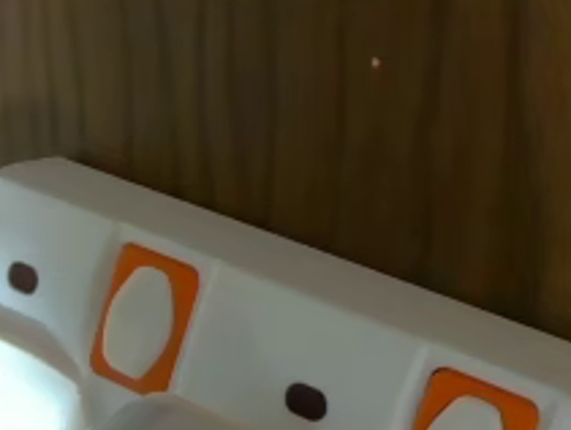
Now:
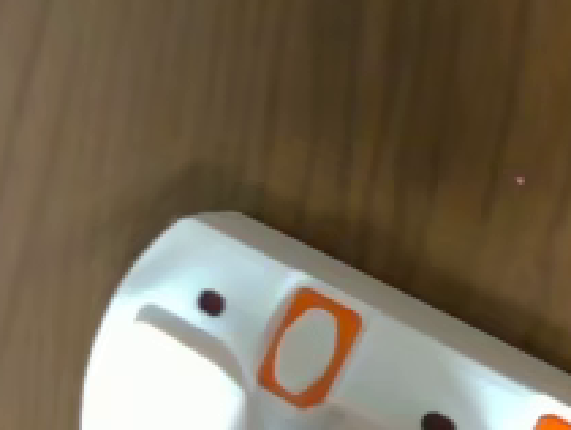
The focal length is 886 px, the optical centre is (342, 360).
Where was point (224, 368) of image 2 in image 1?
[47, 358]
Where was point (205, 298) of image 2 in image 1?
[15, 273]
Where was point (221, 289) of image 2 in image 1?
[32, 260]
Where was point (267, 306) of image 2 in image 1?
[89, 272]
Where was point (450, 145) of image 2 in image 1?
[285, 31]
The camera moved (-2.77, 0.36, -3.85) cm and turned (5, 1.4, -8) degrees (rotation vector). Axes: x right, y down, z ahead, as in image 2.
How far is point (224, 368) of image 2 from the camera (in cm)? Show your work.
Same point in image 1: (47, 358)
Lens distortion: small
Corrected for the turn = (47, 358) rotated by (-5, -1.4, 8) degrees = (20, 392)
Disparity in x = 20 - 224 = -204 px
Pixels from centre = 20 - 342 = -322 px
Depth = (focal length * move right - pixels from centre * move ahead) / disparity = (886 * (-2.77) - (-322) * (-3.85)) / (-204) = (-2454.22 - 1239.7) / (-204) = -3693.92 / (-204) = 18.1 cm
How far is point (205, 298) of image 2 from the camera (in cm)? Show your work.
Same point in image 1: (15, 273)
Lens distortion: small
Corrected for the turn = (15, 273) rotated by (-5, -1.4, 8) degrees = (3, 304)
Disparity in x = 3 - 205 = -202 px
Pixels from centre = 3 - 342 = -339 px
Depth = (focal length * move right - pixels from centre * move ahead) / disparity = (886 * (-2.77) - (-339) * (-3.85)) / (-202) = (-2454.22 - 1305.15) / (-202) = -3759.37 / (-202) = 18.6 cm
